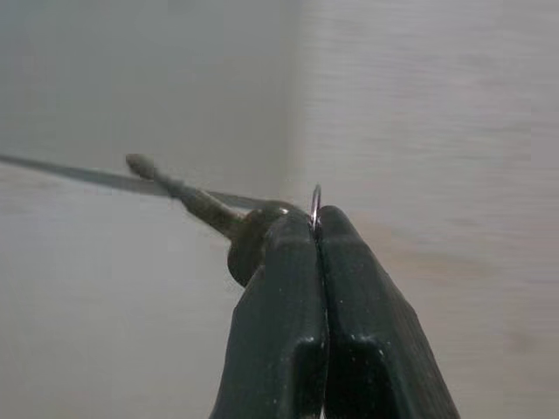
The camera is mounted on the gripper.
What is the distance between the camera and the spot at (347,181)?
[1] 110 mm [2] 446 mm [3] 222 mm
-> 3
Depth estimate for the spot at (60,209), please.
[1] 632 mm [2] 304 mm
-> 2
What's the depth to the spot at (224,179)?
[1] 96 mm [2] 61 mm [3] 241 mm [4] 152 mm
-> 3
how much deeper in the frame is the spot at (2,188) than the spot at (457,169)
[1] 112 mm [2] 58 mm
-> 1
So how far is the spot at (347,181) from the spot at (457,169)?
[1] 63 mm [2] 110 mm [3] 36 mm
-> 1
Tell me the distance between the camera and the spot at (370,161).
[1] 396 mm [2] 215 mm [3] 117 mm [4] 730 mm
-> 2
